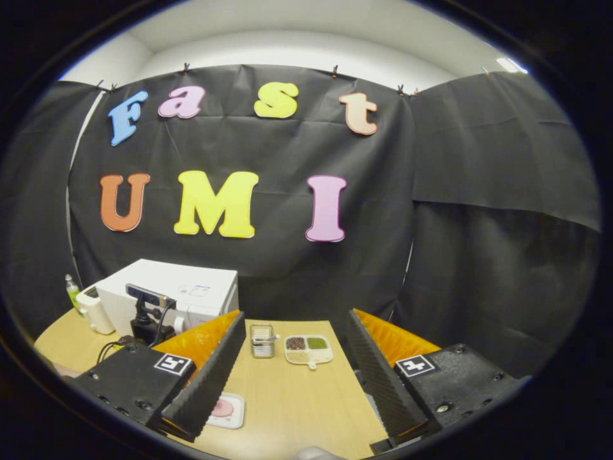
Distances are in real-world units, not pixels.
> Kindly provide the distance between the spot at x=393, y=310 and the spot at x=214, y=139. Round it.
128 centimeters
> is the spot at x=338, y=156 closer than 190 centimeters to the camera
Yep
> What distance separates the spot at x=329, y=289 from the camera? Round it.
87 centimeters
